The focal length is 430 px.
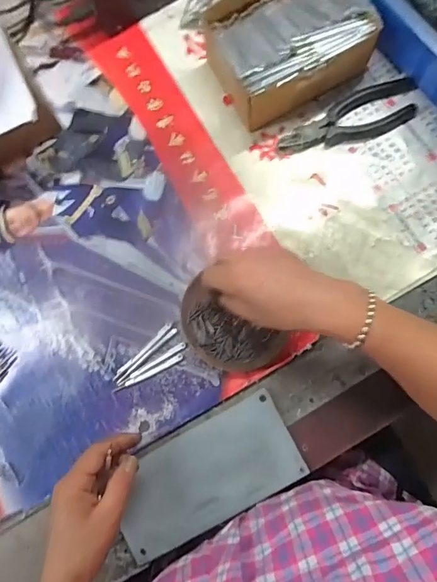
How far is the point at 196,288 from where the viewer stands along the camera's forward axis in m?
0.467

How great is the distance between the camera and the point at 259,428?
0.443 meters

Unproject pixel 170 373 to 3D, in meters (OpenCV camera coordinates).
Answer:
(-0.053, 0.090, 0.467)

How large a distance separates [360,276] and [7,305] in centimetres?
40.1

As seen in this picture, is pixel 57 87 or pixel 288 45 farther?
pixel 57 87

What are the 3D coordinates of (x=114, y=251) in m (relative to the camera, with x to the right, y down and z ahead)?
(-0.121, -0.047, 0.498)

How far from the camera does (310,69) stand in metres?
0.444

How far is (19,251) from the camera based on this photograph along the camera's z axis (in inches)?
19.87

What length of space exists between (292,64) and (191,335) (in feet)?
0.996

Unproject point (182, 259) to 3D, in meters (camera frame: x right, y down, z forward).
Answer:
(-0.040, -0.036, 0.484)

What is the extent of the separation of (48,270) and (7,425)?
7.00 inches

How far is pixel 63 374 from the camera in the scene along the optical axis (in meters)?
0.474

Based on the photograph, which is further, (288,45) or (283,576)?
(288,45)

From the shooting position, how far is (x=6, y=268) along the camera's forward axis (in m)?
0.501

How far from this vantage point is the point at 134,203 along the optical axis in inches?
19.91

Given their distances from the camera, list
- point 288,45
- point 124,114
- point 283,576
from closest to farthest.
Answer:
point 283,576 → point 288,45 → point 124,114

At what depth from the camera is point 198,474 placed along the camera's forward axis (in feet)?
1.450

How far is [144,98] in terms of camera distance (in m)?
0.525

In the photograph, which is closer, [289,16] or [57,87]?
[289,16]

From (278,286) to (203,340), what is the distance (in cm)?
12.2

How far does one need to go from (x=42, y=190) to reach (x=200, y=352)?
27.7 centimetres

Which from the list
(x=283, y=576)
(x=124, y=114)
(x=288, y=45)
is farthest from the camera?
(x=124, y=114)

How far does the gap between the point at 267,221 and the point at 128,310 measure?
0.189 metres
